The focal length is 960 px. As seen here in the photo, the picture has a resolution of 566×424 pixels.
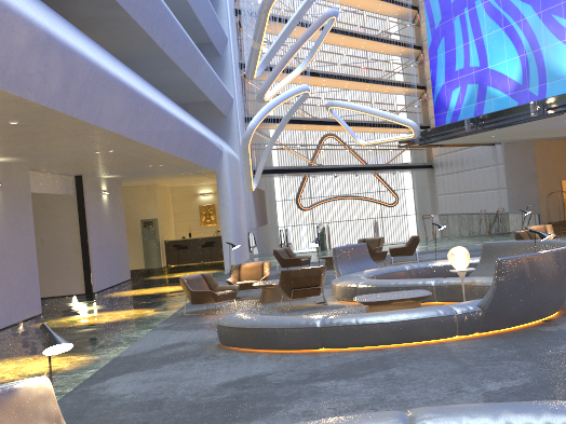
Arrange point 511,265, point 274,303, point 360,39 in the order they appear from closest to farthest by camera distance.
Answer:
1. point 511,265
2. point 274,303
3. point 360,39

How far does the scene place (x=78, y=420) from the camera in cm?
956

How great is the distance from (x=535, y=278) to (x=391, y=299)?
8.16 ft

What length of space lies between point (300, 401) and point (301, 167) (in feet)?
132

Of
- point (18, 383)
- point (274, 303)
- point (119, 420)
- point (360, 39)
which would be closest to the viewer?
point (18, 383)

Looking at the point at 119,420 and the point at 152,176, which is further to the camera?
the point at 152,176

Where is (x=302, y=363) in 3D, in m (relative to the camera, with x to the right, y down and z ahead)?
(0.25, 1.82, 11.60)

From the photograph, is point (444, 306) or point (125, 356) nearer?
point (444, 306)

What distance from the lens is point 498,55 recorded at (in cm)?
3657

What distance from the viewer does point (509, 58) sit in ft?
117

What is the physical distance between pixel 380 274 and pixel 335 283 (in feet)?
6.02

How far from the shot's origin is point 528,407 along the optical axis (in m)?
6.16

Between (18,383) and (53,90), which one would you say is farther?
(53,90)

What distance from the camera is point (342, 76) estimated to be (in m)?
53.2

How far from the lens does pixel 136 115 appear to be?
58.4 ft

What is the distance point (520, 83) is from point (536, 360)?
26.6 meters

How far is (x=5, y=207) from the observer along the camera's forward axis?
2080 cm

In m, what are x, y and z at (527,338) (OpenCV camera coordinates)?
(3.03, 1.57, 11.68)

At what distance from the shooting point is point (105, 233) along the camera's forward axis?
30.2 m

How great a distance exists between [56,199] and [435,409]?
23088mm

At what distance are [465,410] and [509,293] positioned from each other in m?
6.23

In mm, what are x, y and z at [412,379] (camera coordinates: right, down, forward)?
(1331, 1724, 9808)

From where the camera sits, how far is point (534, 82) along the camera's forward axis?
34207 millimetres
